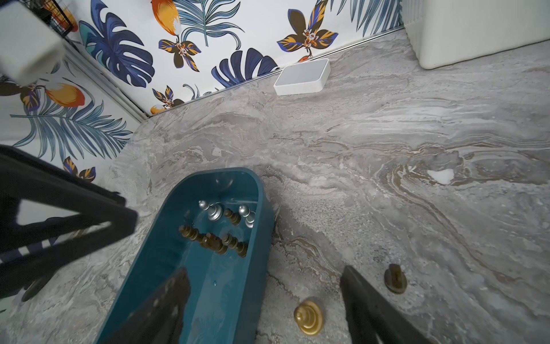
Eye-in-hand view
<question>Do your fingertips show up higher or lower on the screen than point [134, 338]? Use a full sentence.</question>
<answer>The fingertips are higher in the image.</answer>
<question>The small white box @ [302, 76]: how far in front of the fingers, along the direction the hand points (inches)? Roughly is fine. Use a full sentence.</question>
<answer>Along where the gripper points, the separation between its tips and the small white box @ [302, 76] is 14in.</answer>
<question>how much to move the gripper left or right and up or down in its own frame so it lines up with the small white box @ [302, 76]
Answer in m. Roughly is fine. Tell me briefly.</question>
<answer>Go 0.07m right and 0.07m up.</answer>
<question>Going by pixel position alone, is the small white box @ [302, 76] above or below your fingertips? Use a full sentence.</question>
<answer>In the image, the small white box @ [302, 76] is above the fingertips.</answer>
